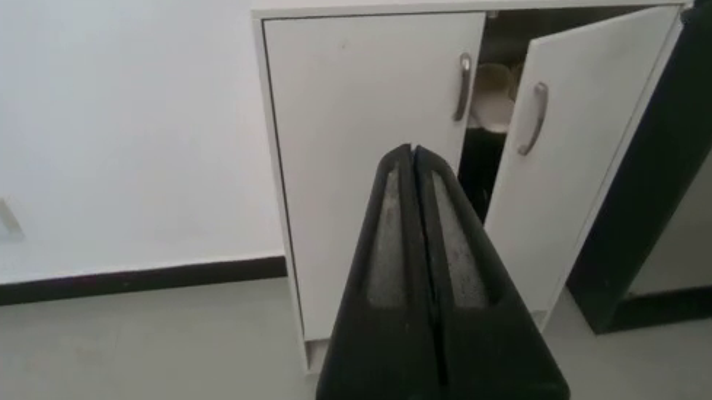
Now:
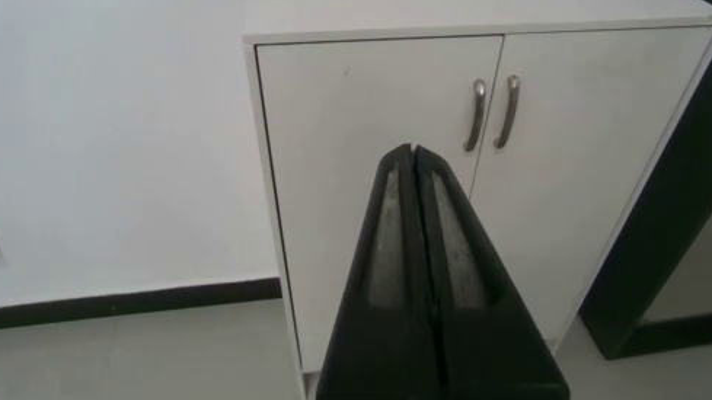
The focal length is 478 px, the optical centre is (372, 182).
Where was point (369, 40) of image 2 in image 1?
[364, 16]
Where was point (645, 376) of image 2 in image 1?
[633, 349]
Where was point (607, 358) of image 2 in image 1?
[596, 332]
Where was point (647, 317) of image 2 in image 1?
[632, 291]
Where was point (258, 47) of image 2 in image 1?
[265, 21]
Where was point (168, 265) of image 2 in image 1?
[177, 243]
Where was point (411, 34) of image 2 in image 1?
[402, 11]
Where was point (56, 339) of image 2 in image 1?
[71, 314]
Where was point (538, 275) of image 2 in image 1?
[525, 246]
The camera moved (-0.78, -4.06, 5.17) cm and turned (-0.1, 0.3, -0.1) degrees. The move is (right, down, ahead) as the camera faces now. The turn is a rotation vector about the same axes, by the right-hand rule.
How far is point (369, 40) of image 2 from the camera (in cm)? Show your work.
In image 1: (364, 16)
Lens distortion: small
Corrected for the turn = (364, 16) rotated by (0.1, -0.3, 0.1) degrees = (362, 15)
Parallax in y = 15 - 40 = -25 px
Pixels from centre = 15 - 182 = -167 px
Depth = (focal length * move down - pixels from centre * move ahead) / parallax = (478 * (-4.06) - (-167) * 5.17) / (-25) = (-1940.68 - (-863.39)) / (-25) = -1077.29 / (-25) = 43.1 cm
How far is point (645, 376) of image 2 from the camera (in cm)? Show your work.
In image 1: (633, 349)
Lens distortion: small
Corrected for the turn = (633, 349) rotated by (0.1, -0.3, 0.1) degrees = (629, 348)
Parallax in y = 348 - 376 = -28 px
Pixels from centre = 348 - 182 = 166 px
Depth = (focal length * move down - pixels from centre * move ahead) / parallax = (478 * (-4.06) - 166 * 5.17) / (-28) = (-1940.68 - 858.22) / (-28) = -2798.9 / (-28) = 100.0 cm
